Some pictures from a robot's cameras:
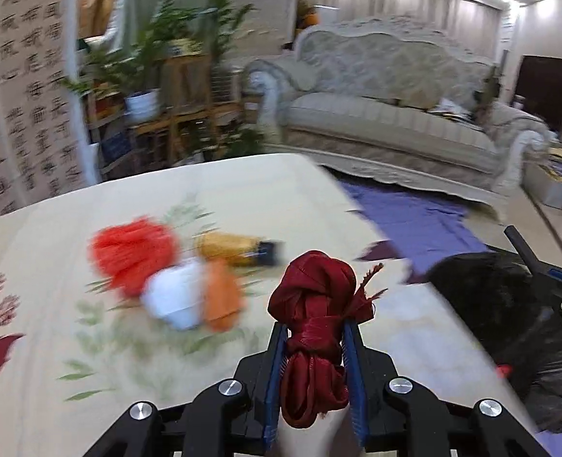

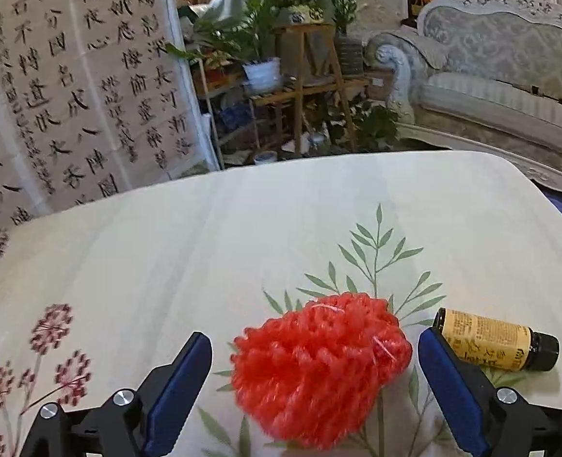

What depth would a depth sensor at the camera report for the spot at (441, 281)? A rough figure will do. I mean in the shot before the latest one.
approximately 352 mm
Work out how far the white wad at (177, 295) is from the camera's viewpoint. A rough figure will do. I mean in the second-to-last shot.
approximately 178 mm
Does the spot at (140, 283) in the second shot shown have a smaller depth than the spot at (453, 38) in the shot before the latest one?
yes
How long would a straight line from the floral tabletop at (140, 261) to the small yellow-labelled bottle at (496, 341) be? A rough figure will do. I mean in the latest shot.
approximately 244 mm
